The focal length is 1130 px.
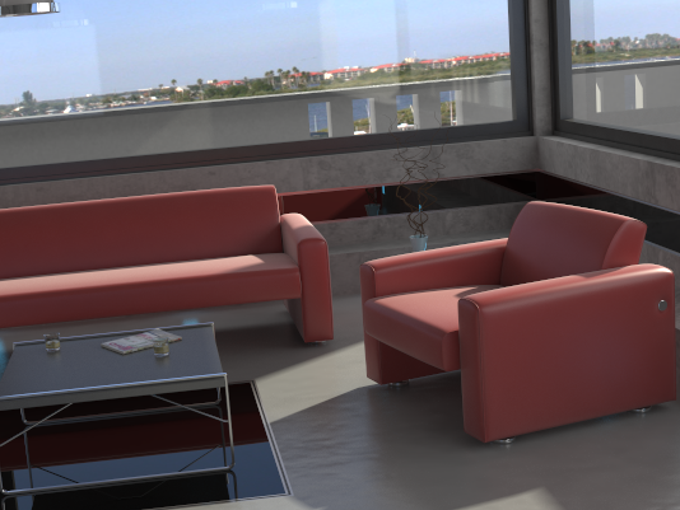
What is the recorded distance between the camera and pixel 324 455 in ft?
16.4

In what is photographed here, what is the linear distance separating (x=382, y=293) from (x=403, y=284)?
120 millimetres

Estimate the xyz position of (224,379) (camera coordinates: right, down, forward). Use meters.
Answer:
(-0.49, 0.53, 4.80)

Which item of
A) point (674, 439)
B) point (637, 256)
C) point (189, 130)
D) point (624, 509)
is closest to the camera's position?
point (624, 509)

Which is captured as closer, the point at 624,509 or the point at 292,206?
the point at 624,509

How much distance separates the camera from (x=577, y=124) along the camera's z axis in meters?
7.99

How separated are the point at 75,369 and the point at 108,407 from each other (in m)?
0.83

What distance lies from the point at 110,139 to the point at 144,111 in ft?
1.05

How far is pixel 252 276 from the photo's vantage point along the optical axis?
21.4ft

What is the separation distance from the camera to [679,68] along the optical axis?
258 inches

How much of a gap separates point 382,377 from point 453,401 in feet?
1.31

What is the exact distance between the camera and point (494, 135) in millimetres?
8449

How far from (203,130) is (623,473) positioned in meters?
4.47

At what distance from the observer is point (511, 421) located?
4.97 meters

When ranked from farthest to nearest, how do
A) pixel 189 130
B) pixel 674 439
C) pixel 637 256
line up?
pixel 189 130, pixel 637 256, pixel 674 439

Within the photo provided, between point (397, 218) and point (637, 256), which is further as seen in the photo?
point (397, 218)

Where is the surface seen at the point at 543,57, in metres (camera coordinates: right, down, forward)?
(1.46, -1.43, 8.33)

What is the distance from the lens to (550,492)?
177 inches

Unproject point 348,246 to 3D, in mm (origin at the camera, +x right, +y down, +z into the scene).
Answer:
(56, -65, 8273)

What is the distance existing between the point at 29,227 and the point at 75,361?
7.11 ft

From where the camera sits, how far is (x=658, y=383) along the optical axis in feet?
17.3

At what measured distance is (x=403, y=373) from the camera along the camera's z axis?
5.87 m
